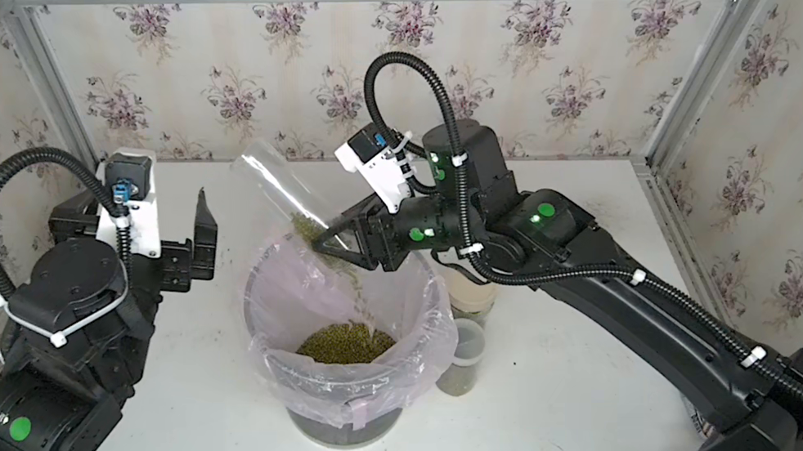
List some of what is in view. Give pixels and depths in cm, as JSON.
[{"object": "open clear jar", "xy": [470, 335], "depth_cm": 87.8}, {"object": "mung beans in bin", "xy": [350, 342], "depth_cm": 93.0}, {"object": "mesh bin with plastic bag", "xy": [296, 289], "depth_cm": 82.8}]
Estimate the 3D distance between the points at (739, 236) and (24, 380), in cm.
111.3
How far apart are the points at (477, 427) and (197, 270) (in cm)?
52.3
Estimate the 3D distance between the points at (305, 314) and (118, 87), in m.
0.613
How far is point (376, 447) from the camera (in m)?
0.857
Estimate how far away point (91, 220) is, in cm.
57.2
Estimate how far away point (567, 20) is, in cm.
105.9
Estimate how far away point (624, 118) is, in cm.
121.4
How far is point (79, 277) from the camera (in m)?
0.401
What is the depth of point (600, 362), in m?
0.953
